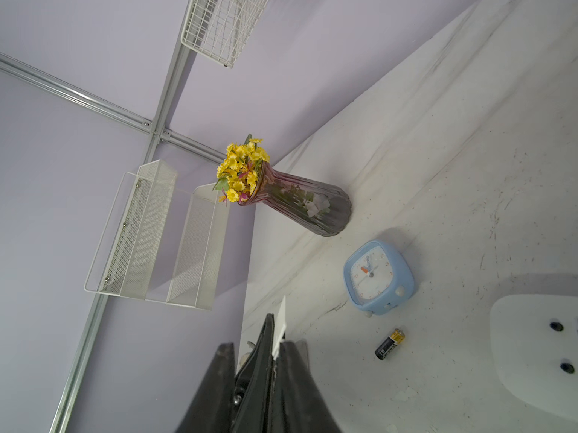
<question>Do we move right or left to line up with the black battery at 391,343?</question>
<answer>right</answer>
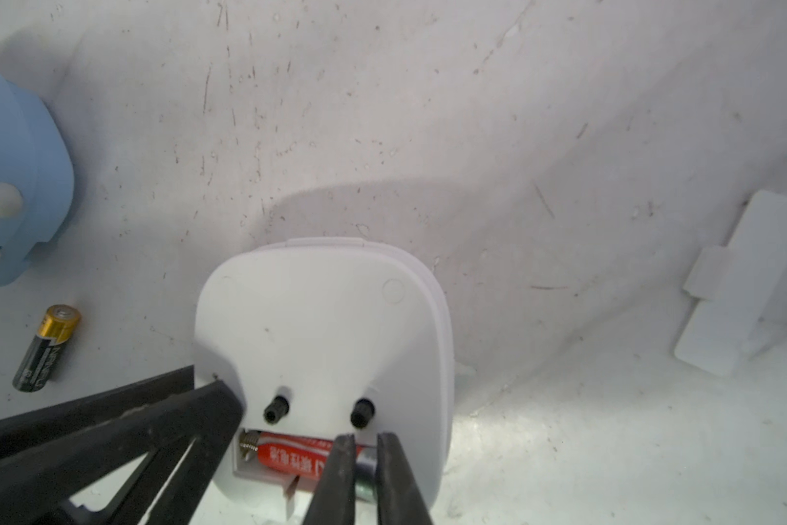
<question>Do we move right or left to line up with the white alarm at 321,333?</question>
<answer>left</answer>
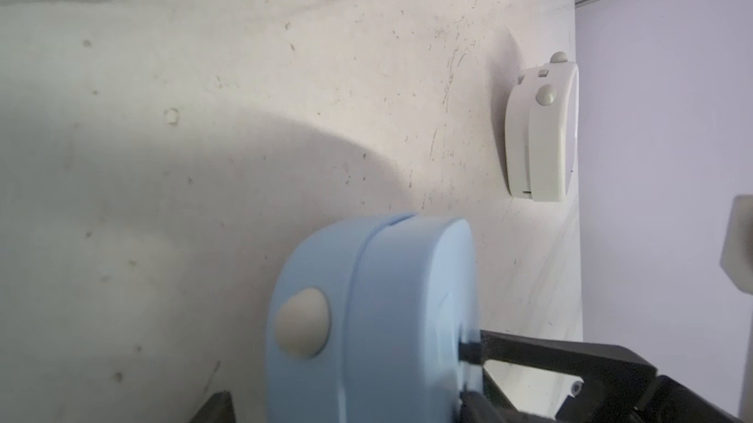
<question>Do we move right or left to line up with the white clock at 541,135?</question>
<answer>right</answer>
